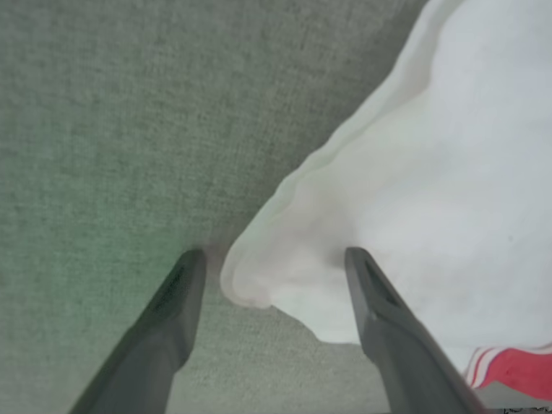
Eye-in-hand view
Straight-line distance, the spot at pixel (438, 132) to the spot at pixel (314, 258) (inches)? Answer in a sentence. A straight line from the spot at pixel (438, 132) to the spot at pixel (314, 258) would be 1.9 inches long.
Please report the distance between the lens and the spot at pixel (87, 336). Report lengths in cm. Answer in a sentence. The z-distance from the camera to the spot at pixel (87, 336) is 11.0 centimetres.
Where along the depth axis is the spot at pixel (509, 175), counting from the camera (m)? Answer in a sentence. Relative to the camera, the spot at pixel (509, 175) sits at a depth of 0.101 metres.
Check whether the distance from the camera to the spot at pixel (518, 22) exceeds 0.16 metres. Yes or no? No.
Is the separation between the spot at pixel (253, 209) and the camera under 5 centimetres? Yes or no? No.
